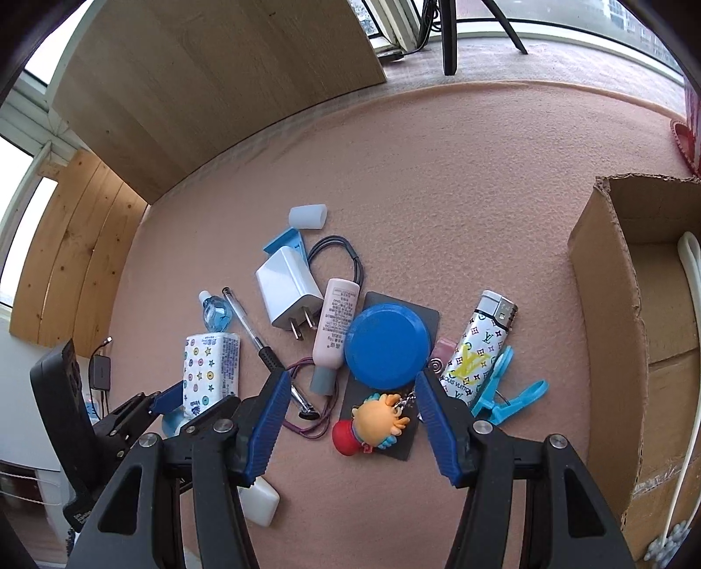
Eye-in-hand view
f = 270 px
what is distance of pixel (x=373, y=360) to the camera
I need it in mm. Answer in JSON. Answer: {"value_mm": 148}
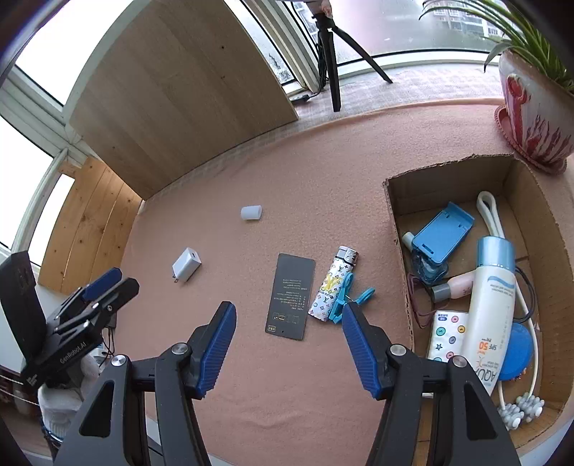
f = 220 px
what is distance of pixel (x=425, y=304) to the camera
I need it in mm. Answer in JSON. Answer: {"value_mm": 175}
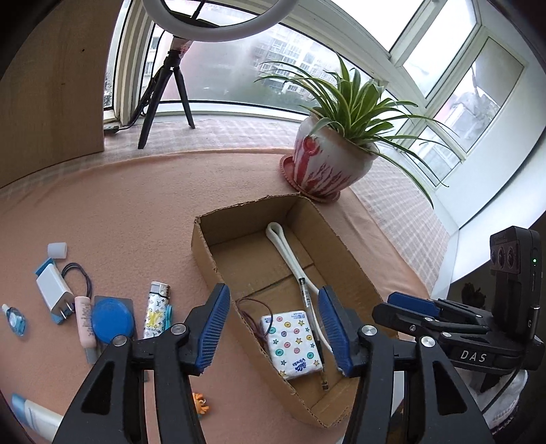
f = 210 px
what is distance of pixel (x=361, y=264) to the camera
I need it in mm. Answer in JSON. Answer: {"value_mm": 367}
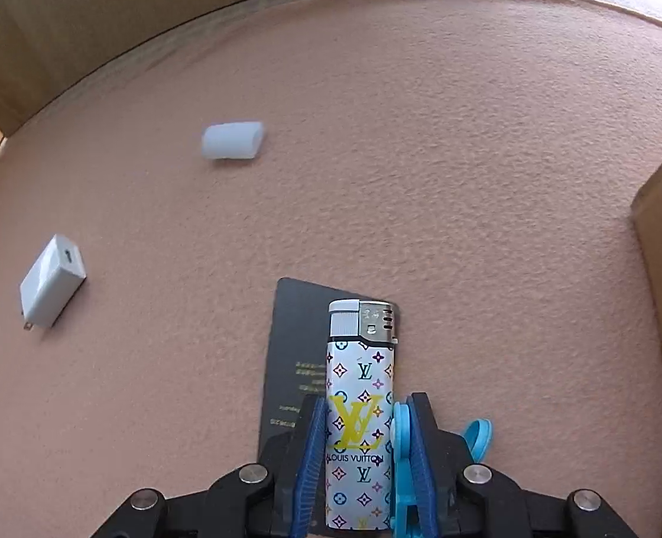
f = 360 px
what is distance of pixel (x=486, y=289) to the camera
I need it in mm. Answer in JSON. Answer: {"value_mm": 128}
